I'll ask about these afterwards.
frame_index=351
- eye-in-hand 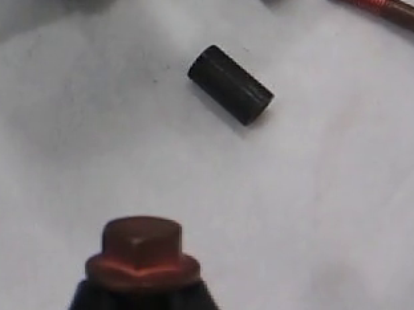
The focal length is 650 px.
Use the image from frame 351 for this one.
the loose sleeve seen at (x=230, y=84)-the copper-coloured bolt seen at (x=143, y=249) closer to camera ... the copper-coloured bolt
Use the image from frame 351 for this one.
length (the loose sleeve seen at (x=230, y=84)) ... 3.5 cm
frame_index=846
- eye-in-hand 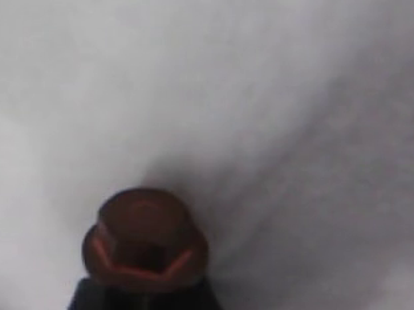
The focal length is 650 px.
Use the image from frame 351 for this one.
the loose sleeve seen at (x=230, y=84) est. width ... 1.7 cm
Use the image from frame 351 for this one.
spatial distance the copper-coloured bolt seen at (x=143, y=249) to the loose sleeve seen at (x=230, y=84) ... 16.9 cm
